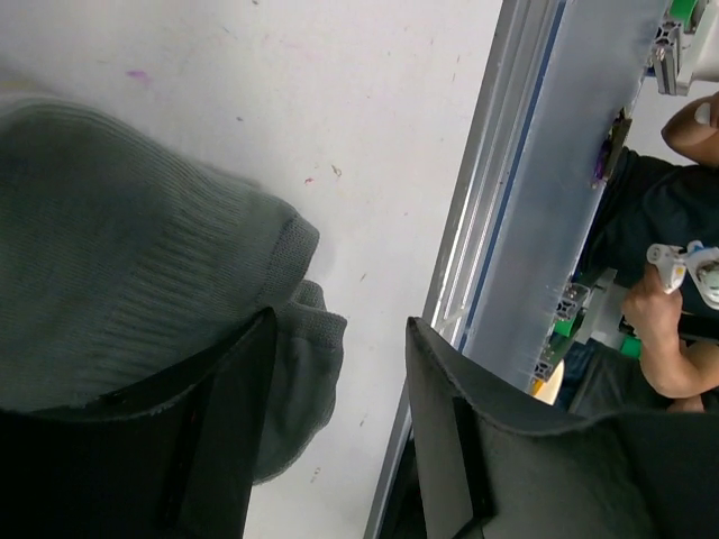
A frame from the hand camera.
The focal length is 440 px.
[request] How far away from the viewer does the grey sock at (124, 270) sit? A rough figure will do. Say it as you would aloud.
[reply] One hundred two millimetres.
[request] How far away from the viewer does the spot at (57, 69) sit? A rough figure will do. Say it as you would aloud.
[reply] Eighty-four millimetres.
[request] How far away from the viewer does the spot at (206, 492) sit? A rough figure will do. Say it as you would aloud.
[reply] Eighty-four millimetres.
